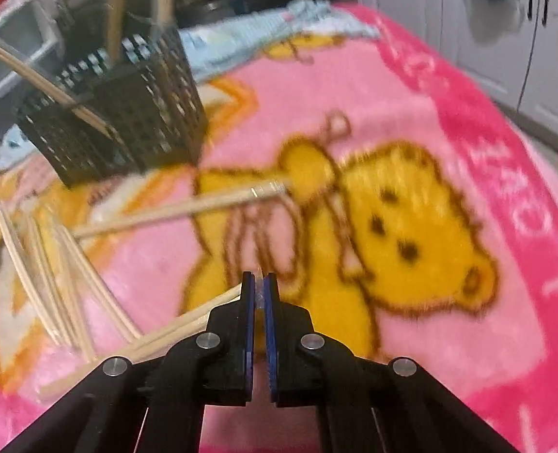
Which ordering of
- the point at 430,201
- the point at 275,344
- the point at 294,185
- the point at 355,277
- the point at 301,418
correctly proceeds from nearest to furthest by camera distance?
the point at 275,344 → the point at 301,418 → the point at 355,277 → the point at 430,201 → the point at 294,185

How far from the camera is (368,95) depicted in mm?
279

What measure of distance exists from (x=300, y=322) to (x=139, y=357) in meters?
0.119

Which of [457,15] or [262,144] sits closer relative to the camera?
[262,144]

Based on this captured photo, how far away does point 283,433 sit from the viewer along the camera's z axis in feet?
0.416

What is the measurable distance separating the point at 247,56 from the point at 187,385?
416mm

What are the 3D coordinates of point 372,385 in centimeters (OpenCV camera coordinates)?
(2.6, 4.3, 7.0)

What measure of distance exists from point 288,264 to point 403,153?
0.438 feet

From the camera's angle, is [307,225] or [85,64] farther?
[85,64]

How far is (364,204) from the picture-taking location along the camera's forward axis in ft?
0.666

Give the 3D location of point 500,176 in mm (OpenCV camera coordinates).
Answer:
(185, -37, 195)

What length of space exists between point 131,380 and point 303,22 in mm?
539

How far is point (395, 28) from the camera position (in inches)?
15.30

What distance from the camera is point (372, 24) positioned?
403mm

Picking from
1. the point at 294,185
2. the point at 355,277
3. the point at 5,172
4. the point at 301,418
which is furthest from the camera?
the point at 5,172

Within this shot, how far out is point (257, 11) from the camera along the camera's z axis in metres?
1.012

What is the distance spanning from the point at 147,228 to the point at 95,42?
19.6cm

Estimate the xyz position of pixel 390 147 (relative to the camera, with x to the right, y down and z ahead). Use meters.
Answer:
(0.094, -0.065, 0.232)

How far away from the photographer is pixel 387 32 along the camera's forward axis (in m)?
0.381

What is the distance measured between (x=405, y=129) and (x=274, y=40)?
0.919 ft

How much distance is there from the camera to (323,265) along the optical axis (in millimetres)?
181

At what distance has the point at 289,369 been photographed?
7.4 cm

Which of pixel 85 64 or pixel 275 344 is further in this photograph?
pixel 85 64
